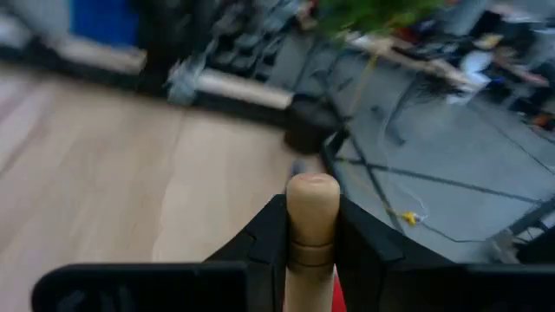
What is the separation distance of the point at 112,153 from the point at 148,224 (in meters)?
0.143

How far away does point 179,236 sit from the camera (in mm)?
368

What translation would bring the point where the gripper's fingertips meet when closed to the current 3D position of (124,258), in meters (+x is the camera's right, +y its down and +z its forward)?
(-0.190, 0.100, 0.214)

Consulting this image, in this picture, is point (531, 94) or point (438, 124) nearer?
point (438, 124)

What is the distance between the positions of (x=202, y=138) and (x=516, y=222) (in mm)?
2558

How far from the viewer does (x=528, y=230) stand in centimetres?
205.3

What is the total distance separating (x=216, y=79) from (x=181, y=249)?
1.496 feet

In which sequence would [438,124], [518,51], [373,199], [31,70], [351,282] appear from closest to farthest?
[351,282], [31,70], [373,199], [438,124], [518,51]

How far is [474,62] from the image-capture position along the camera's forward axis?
4366mm

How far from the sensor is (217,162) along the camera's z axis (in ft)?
1.630

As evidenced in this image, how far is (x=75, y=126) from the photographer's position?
442 millimetres

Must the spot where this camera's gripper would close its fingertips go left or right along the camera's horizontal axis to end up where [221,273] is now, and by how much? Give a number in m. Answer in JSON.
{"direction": "left", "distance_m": 0.018}

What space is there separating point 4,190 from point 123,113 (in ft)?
0.697

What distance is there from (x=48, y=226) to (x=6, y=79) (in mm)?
318

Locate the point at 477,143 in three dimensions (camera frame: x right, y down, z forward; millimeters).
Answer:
(2664, -182, 3729)

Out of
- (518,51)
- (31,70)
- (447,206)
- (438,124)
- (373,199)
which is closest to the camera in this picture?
(31,70)

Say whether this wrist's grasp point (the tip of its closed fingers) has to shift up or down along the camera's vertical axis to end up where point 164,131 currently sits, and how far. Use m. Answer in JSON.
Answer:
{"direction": "up", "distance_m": 0.065}

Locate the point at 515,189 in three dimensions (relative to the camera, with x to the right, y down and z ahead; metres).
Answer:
(2.609, 0.357, 3.059)

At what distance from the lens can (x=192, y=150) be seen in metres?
0.497

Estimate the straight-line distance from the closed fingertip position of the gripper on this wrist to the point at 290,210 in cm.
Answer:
2.0

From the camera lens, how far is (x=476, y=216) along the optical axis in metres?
2.384

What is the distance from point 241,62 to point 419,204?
179.8cm

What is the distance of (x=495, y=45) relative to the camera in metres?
4.500

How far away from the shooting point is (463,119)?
4.342 metres

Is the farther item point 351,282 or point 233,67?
point 233,67

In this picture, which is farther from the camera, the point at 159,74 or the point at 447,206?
the point at 447,206

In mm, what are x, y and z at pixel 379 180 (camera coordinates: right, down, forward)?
(819, 193, 2283)
